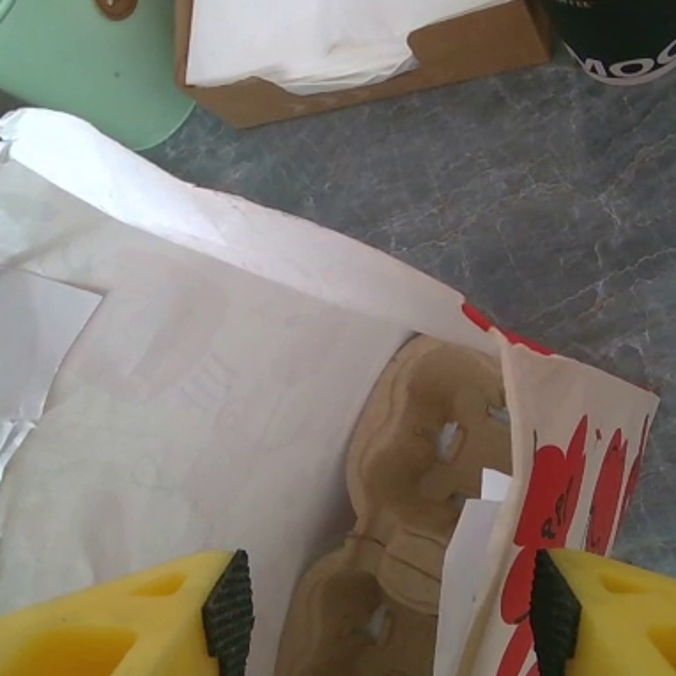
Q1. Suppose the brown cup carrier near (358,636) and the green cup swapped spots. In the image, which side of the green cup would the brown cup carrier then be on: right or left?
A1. left

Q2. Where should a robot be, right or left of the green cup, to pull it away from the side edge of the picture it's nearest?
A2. right

